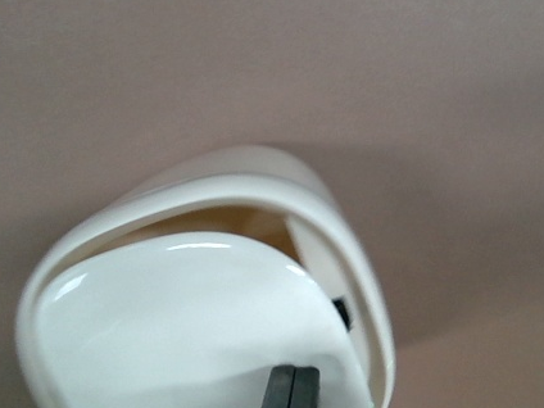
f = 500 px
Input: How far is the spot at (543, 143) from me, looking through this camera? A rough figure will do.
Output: about 28 centimeters
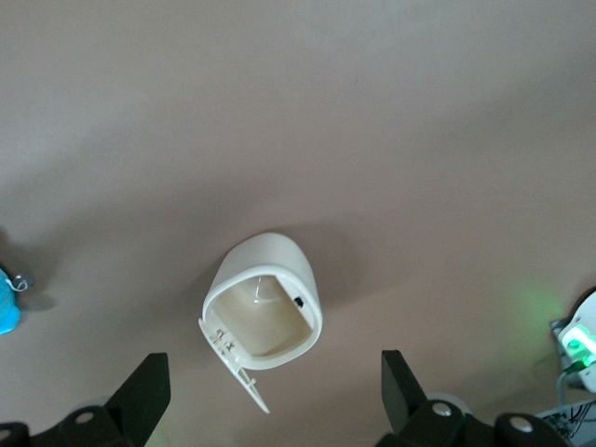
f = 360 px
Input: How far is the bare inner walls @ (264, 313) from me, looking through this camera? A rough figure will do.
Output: about 52 centimeters
